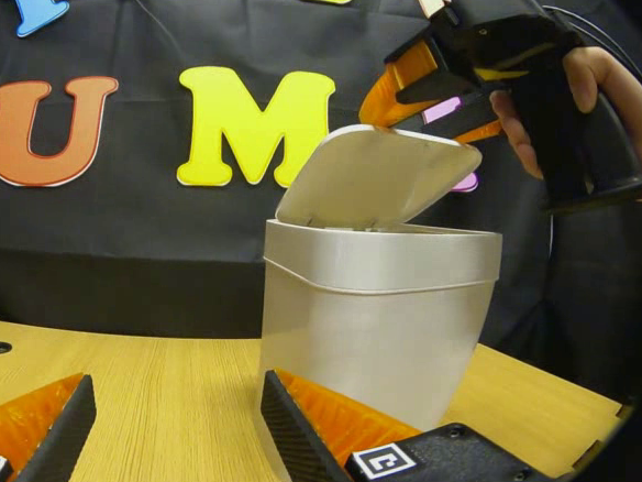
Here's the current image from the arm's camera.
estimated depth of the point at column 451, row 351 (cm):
29
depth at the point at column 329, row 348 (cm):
24
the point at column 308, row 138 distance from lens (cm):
72
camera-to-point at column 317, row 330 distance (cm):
24
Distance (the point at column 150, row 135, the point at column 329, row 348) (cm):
57
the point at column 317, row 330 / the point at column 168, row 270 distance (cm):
46
